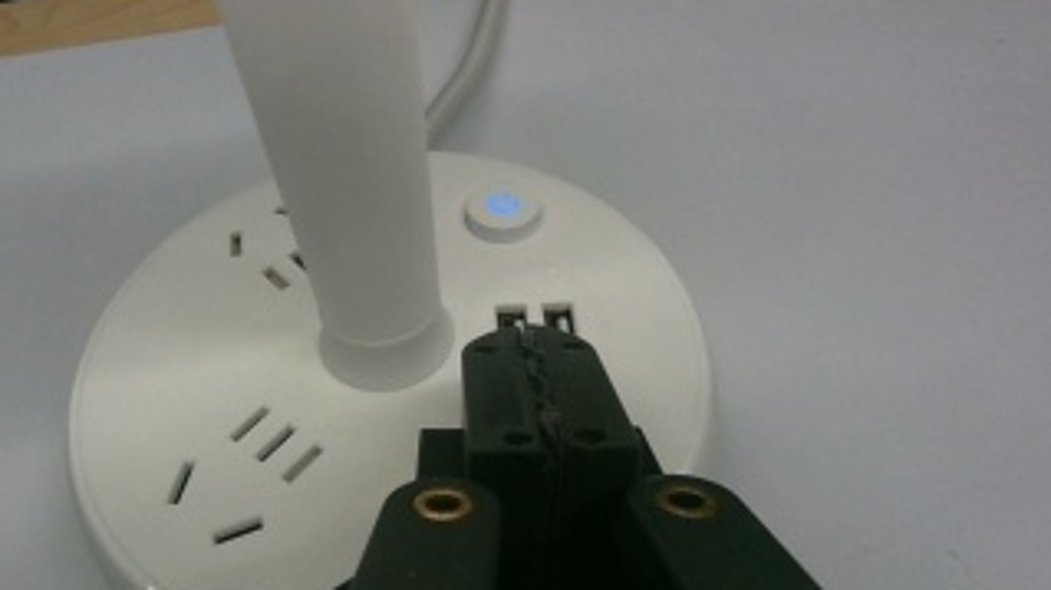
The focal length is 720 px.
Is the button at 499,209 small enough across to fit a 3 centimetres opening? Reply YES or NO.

YES

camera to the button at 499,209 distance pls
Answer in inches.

5.8 inches

